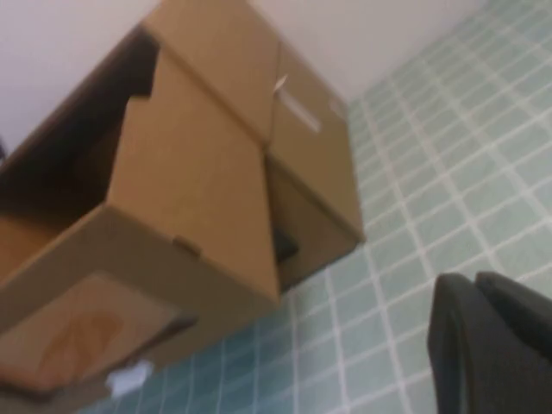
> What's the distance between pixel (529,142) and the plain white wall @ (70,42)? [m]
Around 0.597 meters.
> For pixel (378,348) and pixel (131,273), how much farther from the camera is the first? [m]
Around 0.112 meters.
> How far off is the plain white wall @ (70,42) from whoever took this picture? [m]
Around 0.725 meters.
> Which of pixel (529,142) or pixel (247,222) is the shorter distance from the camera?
Pixel (247,222).
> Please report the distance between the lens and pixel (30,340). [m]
Around 0.325 meters.
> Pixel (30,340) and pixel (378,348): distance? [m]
Around 0.242 meters.
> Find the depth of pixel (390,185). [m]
Around 0.537 meters.
